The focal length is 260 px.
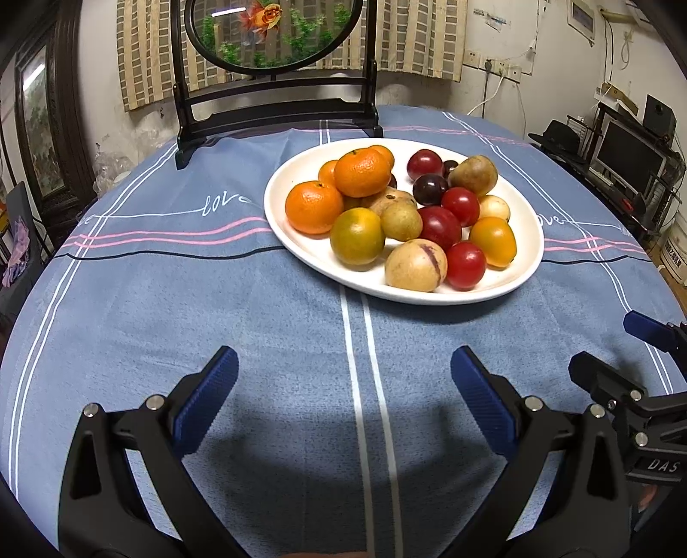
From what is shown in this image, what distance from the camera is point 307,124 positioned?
0.462 meters

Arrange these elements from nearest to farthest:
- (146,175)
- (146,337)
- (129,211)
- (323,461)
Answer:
1. (323,461)
2. (146,337)
3. (129,211)
4. (146,175)

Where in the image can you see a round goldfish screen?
[274, 34]

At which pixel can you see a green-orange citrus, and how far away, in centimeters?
(357, 236), 16.6 centimeters

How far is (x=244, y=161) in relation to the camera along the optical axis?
1.074 ft

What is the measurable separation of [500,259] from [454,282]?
48 millimetres

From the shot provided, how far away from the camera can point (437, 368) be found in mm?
140

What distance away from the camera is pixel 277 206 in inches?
8.21

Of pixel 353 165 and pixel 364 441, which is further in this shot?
pixel 353 165

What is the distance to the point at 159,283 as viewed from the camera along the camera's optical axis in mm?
176

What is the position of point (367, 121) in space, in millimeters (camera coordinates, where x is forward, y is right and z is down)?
(419, 44, -272)

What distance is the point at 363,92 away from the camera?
0.405 metres

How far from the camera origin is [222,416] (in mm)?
117

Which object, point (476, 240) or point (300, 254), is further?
point (476, 240)

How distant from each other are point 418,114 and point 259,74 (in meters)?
0.354

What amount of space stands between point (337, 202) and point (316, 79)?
0.331 metres

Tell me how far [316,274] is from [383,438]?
0.366ft

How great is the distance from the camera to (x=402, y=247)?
153mm

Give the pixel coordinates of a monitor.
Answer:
[631, 154]

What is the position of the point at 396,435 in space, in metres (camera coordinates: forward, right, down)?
(0.114, 0.027, 0.083)

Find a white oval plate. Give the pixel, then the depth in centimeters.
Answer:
(300, 253), 15.8 centimeters
